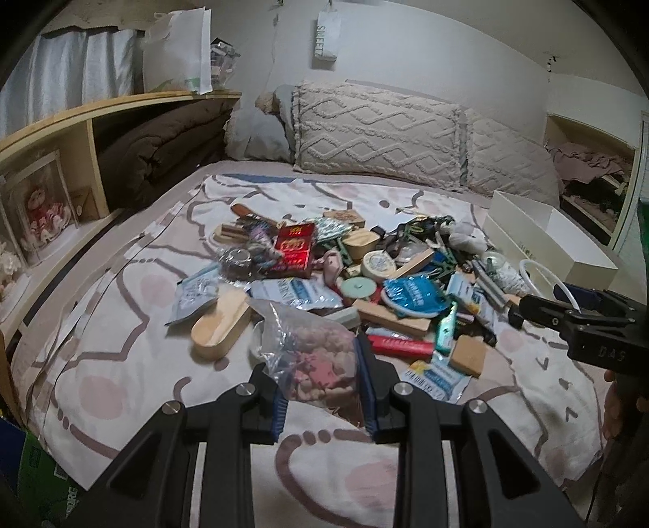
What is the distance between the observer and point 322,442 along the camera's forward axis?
0.573 ft

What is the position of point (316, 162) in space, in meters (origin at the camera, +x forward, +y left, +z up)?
(0.813, 0.020, 0.409)

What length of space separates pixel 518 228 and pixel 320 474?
559 millimetres

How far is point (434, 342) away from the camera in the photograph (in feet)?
0.87

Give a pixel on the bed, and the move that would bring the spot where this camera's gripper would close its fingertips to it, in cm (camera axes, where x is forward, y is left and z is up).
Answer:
[121, 325], offset (8.8, 23.5, -2.0)

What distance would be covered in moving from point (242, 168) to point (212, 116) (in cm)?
23.7

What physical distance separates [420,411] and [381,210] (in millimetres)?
535

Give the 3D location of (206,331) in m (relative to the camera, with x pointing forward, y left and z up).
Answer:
(0.224, 0.114, -0.052)

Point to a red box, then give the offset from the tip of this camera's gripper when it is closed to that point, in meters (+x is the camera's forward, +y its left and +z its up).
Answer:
(292, 250), offset (0.204, 0.040, 0.073)

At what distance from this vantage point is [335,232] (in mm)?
379

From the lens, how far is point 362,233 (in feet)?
1.41

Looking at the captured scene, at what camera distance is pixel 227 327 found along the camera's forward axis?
234mm

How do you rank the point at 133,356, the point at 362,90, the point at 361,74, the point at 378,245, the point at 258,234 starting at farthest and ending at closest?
the point at 361,74 → the point at 362,90 → the point at 378,245 → the point at 258,234 → the point at 133,356

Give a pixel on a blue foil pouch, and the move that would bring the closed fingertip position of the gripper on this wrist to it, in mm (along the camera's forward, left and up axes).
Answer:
[414,299], offset (152, -110, 11)

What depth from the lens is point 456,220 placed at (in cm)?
55.3

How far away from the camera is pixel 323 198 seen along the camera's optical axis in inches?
22.38

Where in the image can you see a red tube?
(402,345)

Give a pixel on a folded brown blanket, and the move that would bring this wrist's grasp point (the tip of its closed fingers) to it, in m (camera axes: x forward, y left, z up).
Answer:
[162,150], offset (0.350, 0.410, 0.363)

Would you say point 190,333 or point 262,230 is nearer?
point 190,333

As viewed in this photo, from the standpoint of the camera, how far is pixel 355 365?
97 mm

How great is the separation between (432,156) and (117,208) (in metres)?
1.04

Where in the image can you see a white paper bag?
(178,49)

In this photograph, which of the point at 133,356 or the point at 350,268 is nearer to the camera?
the point at 133,356
